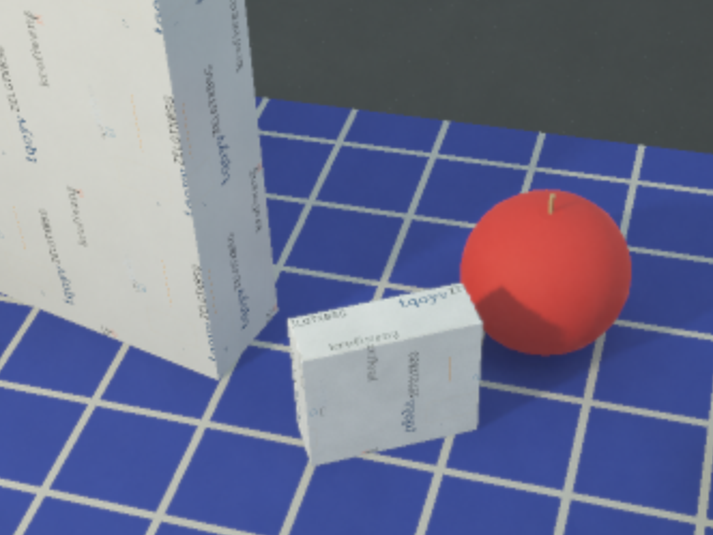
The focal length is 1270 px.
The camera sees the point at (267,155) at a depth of 79.1 cm.
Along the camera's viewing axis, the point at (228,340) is 64.4 cm out.
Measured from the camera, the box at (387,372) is 57.4 cm away.
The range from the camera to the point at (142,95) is 54.3 cm.
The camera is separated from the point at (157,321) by 64.2 cm.
